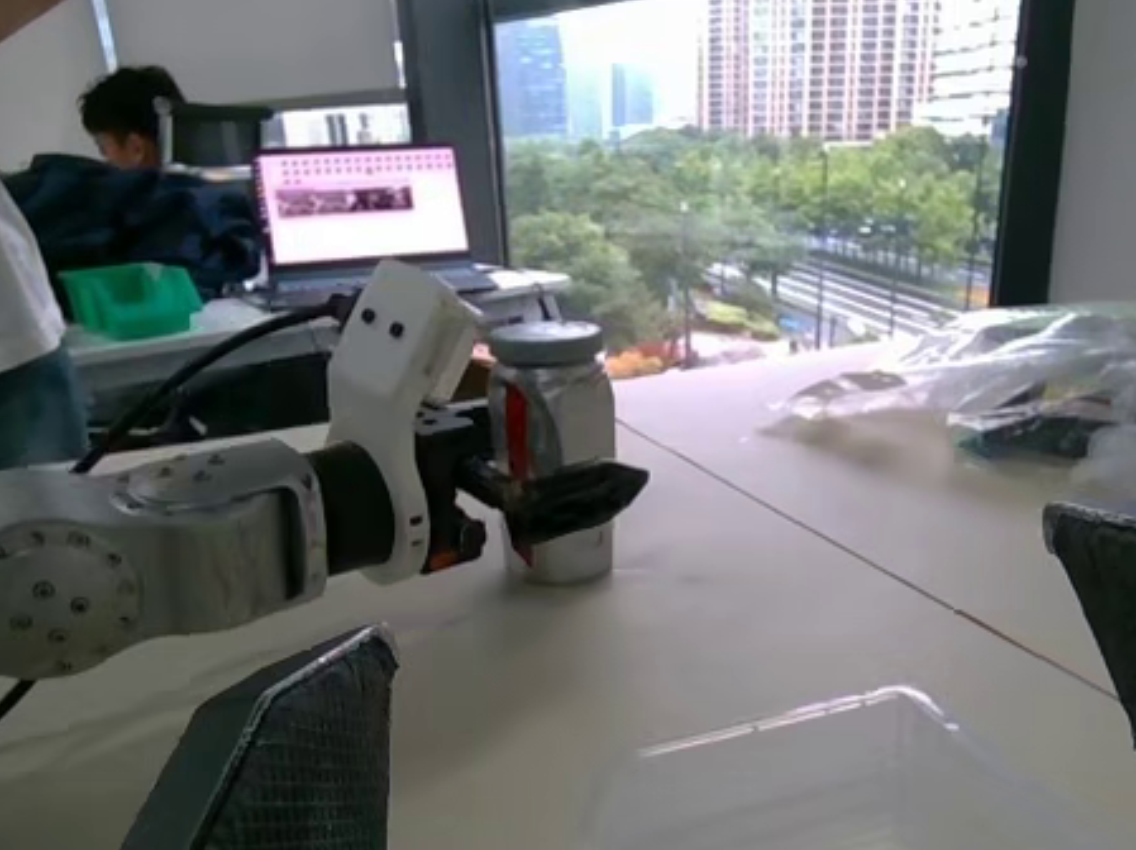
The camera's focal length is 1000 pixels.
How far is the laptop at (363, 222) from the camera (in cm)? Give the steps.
Real size ≈ 32.4 cm
Endpoints: (263, 229), (465, 216)
Apparent size = √((465 - 263)² + (229 - 216)²) = 202 px
Depth = focal length · real size / apparent size = 1000 · 32.4 / 202 = 160.4 cm
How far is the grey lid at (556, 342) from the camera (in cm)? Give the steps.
Real size ≈ 5.0 cm
Endpoints: (492, 347), (603, 340)
Apparent size = √((603 - 492)² + (347 - 340)²) = 111 px
Depth = focal length · real size / apparent size = 1000 · 5.0 / 111 = 45.0 cm
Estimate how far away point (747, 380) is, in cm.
78.7
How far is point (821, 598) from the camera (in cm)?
43.4
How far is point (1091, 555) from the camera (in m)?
0.094
